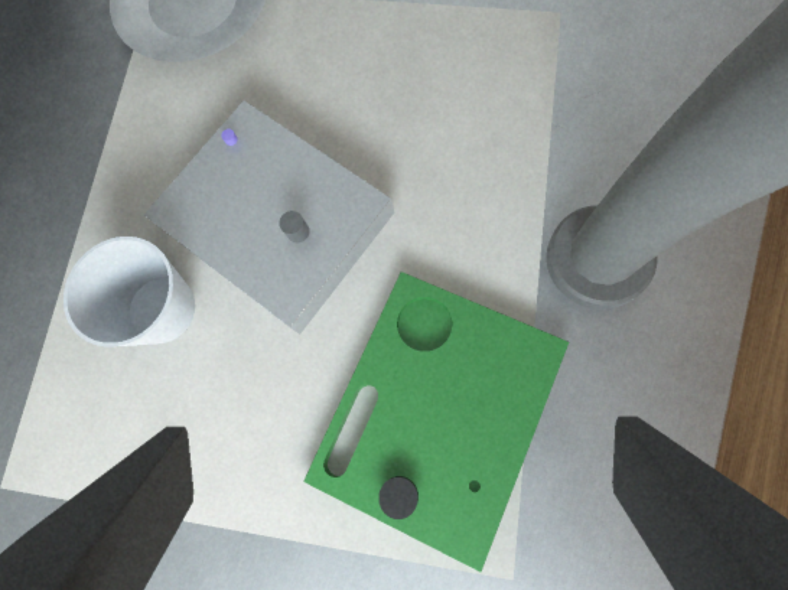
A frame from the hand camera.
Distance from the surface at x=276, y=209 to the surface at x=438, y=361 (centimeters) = 19.4
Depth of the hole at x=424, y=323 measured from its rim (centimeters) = 1.0
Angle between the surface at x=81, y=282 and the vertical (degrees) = 11
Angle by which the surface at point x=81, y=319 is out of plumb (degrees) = 11
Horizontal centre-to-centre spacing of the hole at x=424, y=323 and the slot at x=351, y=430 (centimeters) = 10.6
